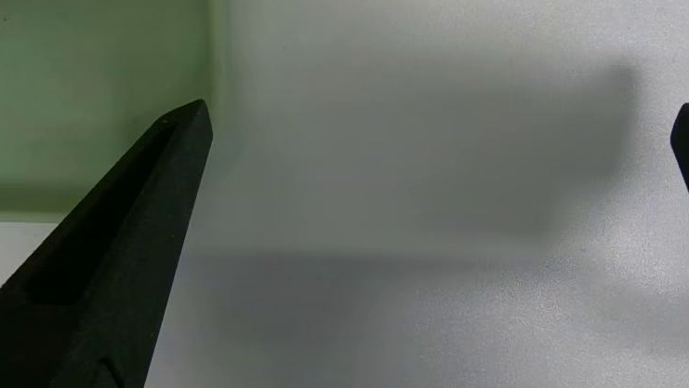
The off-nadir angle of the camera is 16°.
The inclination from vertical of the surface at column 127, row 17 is 90°.
